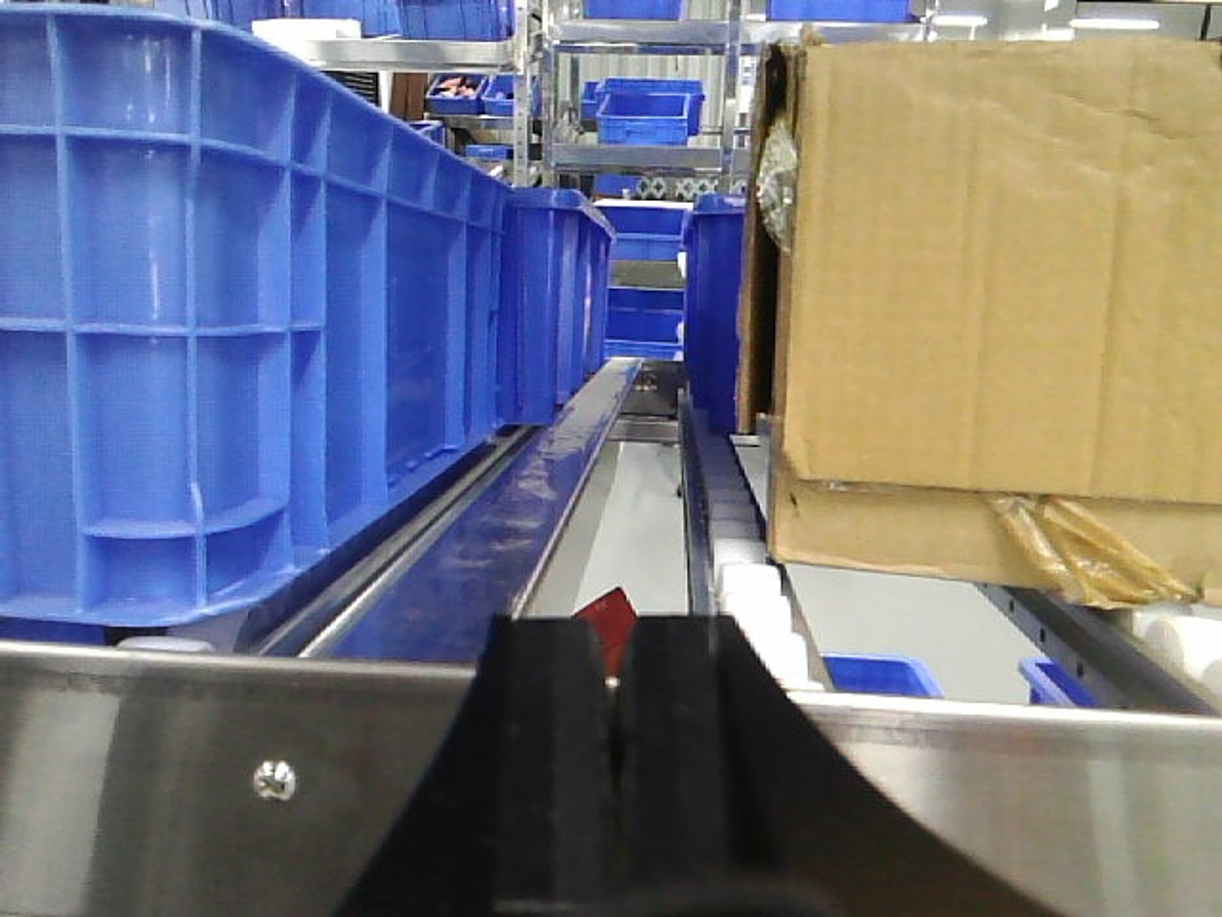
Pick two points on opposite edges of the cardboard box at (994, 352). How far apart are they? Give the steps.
Physical size: about 19.3 cm
Edges: (994, 42), (994, 583)
Size in pixels = 583 - 42 = 541 px
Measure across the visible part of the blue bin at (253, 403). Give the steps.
Physical size: about 15.8 cm
Edges: (253, 39), (253, 604)
Size in pixels = 604 - 39 = 565 px
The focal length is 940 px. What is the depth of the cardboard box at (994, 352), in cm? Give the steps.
Distance = focal length * physical size / size in pixels = 940 * 19.3 / 541 = 33.5 cm
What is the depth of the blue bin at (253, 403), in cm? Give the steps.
Distance = focal length * physical size / size in pixels = 940 * 15.8 / 565 = 26.3 cm
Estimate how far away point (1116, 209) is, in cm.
32.5
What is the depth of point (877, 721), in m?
0.20
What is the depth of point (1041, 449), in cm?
34.0
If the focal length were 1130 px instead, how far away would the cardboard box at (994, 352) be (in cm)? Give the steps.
Distance = focal length * physical size / size in pixels = 1130 * 19.3 / 541 = 40.3 cm
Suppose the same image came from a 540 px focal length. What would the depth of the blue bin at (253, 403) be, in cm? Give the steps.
Distance = focal length * physical size / size in pixels = 540 * 15.8 / 565 = 15.1 cm
